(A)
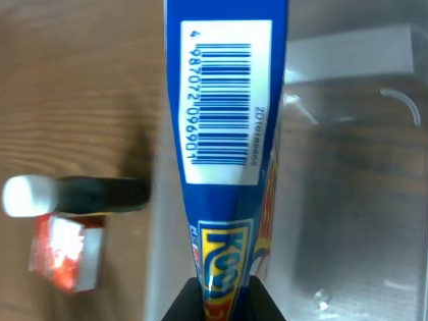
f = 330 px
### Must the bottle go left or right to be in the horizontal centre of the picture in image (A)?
right

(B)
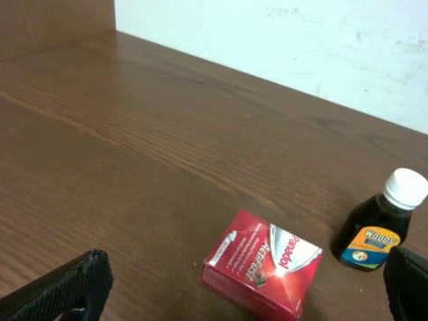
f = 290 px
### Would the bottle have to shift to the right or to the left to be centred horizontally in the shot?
left

